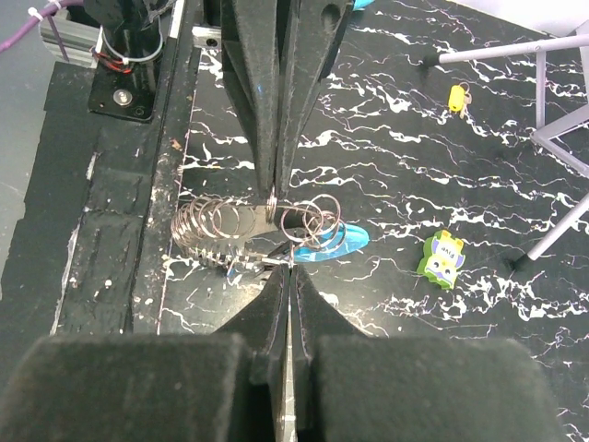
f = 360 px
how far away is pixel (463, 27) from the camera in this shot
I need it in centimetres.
62.7 cm.

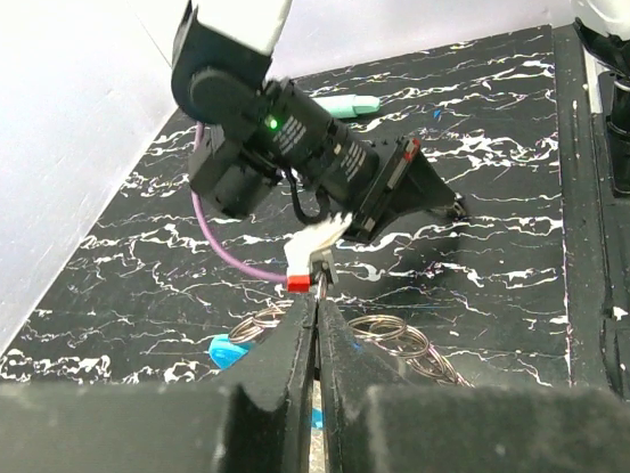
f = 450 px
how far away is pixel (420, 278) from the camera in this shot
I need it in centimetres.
44.3 cm.

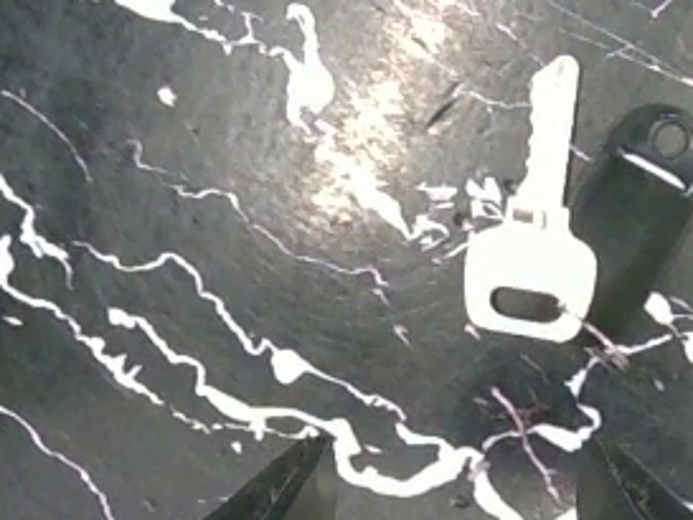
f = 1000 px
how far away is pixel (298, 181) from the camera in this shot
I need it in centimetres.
20.3 cm.

